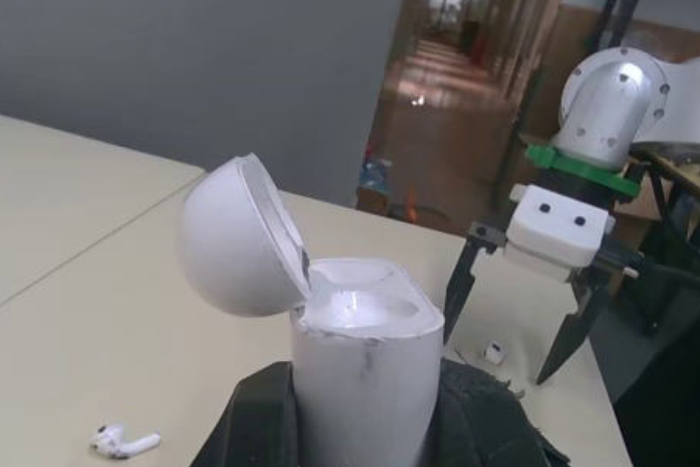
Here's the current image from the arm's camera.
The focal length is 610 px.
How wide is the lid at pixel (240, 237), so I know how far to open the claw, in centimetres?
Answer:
1.6 centimetres
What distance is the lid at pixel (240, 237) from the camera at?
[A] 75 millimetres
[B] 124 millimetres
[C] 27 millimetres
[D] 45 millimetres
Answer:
[A]
